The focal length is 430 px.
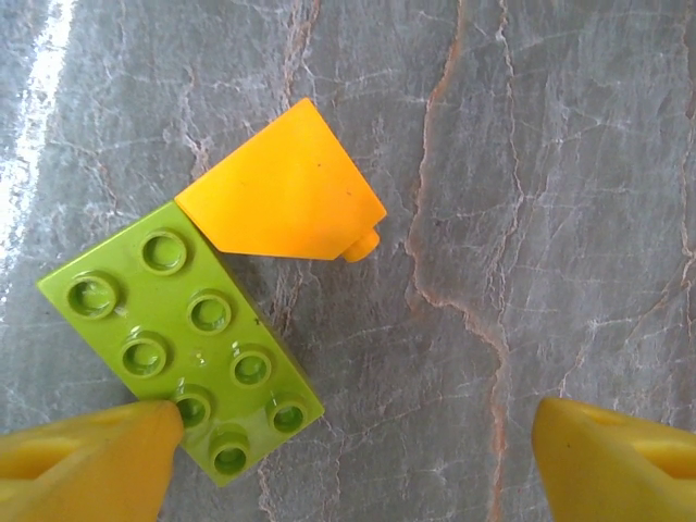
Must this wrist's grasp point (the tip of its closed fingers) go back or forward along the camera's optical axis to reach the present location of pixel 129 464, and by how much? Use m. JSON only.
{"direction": "back", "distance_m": 0.018}

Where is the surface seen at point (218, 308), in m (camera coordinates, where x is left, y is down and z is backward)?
(0.029, 0.011, -0.092)

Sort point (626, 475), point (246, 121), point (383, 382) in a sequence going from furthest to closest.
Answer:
point (383, 382) → point (246, 121) → point (626, 475)

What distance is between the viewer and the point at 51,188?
9.6 cm

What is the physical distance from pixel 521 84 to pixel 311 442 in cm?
12.8

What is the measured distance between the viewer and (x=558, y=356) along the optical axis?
0.515ft

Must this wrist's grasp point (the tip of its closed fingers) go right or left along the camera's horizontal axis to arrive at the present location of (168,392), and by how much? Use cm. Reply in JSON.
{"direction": "left", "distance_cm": 4.1}

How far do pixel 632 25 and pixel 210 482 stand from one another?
196 millimetres

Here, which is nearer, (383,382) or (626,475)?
(626,475)

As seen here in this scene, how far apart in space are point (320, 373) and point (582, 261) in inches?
3.99

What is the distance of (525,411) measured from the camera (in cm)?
15.7

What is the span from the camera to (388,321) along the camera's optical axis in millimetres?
131

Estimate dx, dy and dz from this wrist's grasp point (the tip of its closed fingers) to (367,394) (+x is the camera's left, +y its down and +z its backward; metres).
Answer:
(-0.004, 0.008, -0.040)

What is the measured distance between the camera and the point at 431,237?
5.12 inches

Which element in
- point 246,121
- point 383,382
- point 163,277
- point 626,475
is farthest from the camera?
point 383,382

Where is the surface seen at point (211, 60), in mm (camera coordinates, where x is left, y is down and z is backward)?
(34, -47, -102)

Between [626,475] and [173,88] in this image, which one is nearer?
[626,475]

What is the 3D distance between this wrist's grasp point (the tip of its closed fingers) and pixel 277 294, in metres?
0.041

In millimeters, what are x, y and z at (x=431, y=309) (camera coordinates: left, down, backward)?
(-25, 16, -135)

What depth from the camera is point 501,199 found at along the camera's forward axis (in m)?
0.136

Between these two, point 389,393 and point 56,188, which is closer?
point 56,188

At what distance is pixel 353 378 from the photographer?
0.428ft

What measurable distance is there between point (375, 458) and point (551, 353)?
0.074 meters

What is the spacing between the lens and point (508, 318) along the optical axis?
0.146 m

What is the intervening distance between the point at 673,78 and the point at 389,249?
0.122 meters

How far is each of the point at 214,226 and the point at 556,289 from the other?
12.3 cm

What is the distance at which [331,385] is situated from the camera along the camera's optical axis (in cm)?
12.8
